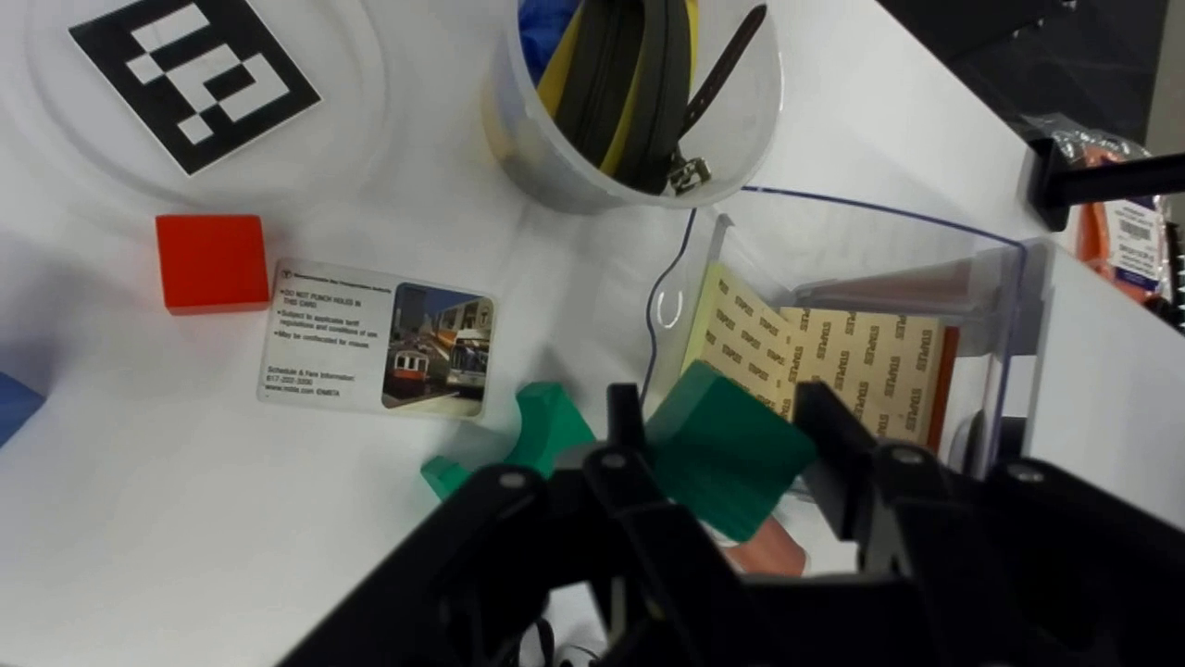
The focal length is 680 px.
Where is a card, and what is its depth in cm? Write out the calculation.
Pixel: (380, 339)
Edge pixels: (267, 328), (489, 357)
Apparent size = sqrt((489 - 267)**2 + (357 - 328)**2) = 224 px
True size ~ 8.5 cm
Depth = focal length * true size / apparent size = 680 * 8.5 / 224 = 25.8 cm
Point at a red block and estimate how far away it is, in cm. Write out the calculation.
Pixel: (207, 244)
Edge pixels: (209, 216), (216, 313)
Apparent size = sqrt((216 - 209)**2 + (313 - 216)**2) = 97 px
True size ~ 3.1 cm
Depth = focal length * true size / apparent size = 680 * 3.1 / 97 = 21.7 cm
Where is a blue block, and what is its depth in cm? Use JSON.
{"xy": [22, 399], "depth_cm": 19.7}
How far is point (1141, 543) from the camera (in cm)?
10.0
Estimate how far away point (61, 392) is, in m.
0.220
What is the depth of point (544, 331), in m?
0.301
